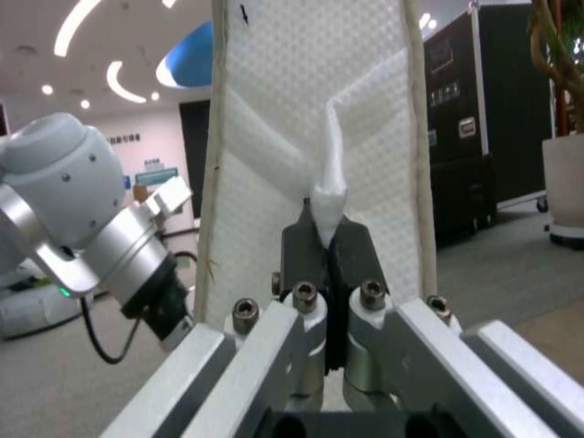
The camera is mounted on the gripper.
The spot at pixel x=54, y=351 lies at roughly one hundred seventy-seven centimetres from the camera.
The spot at pixel x=449, y=239 lies at roughly two hundred twenty-one centimetres from the camera.
The spot at pixel x=512, y=305 lies at roughly one hundred nineteen centimetres from the camera.
The spot at pixel x=484, y=55 lies at roughly two hundred nineteen centimetres from the camera.
The spot at pixel x=462, y=123 lies at roughly two hundred thirty-four centimetres from the camera.
